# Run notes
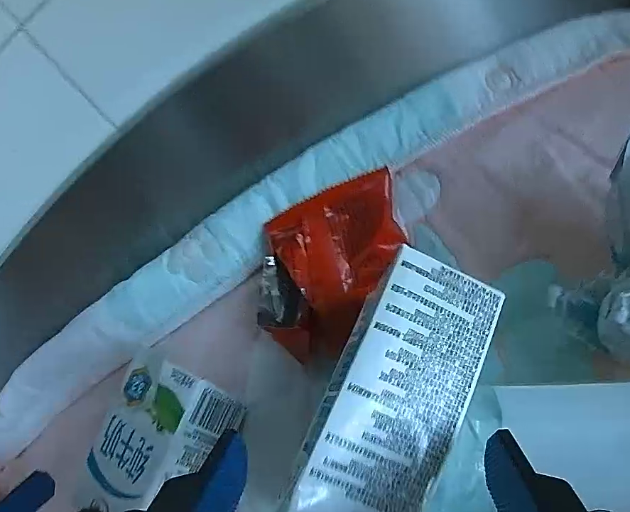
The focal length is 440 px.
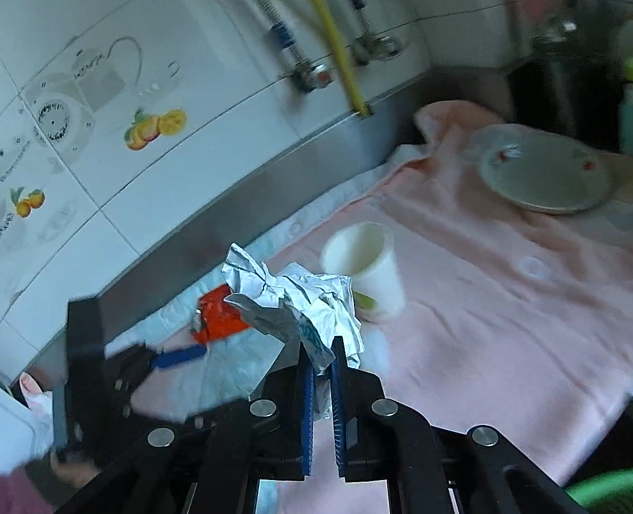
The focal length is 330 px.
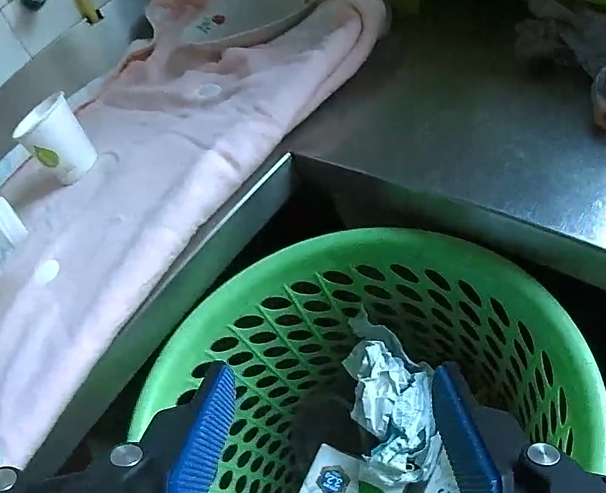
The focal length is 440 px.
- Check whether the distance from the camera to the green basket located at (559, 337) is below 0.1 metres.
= No.
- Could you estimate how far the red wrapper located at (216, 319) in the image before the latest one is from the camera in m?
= 0.428
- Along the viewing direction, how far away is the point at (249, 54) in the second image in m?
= 0.424
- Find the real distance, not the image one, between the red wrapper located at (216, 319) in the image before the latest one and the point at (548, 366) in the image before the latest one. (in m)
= 0.393
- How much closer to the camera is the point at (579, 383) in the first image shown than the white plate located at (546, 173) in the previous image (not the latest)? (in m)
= 0.201
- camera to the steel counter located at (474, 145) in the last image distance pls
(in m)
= 0.258
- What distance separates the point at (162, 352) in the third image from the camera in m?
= 0.281
